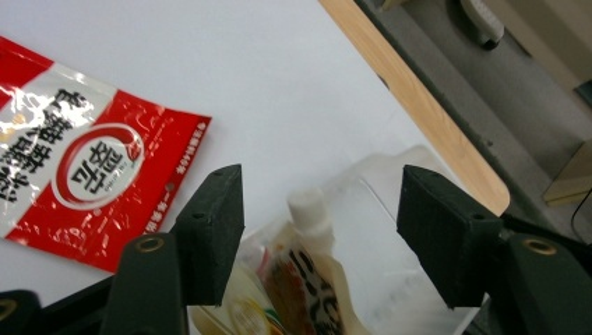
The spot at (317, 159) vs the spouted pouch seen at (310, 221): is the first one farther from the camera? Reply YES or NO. YES
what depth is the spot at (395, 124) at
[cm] 39.3 cm
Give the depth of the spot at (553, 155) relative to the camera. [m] 1.455 m
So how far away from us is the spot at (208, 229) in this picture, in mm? 68 mm
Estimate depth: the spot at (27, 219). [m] 0.234 m
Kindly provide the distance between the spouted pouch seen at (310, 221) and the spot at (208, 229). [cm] 7.3 cm
